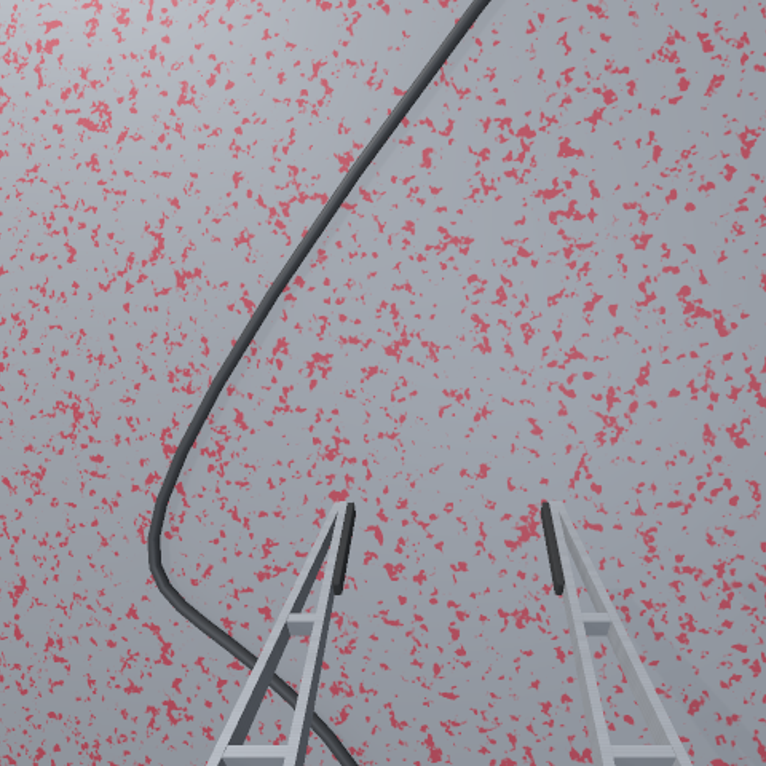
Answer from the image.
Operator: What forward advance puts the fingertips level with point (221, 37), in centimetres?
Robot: About 14.6 cm along the axis.
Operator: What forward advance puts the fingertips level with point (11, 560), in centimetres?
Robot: About 5.2 cm along the axis.
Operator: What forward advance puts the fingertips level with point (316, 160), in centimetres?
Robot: About 11.6 cm along the axis.
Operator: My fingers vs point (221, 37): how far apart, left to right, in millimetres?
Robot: Maybe 81 mm left.
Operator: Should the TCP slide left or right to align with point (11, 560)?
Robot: Left for point (11, 560).
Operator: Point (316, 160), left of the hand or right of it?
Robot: For point (316, 160), it's left.
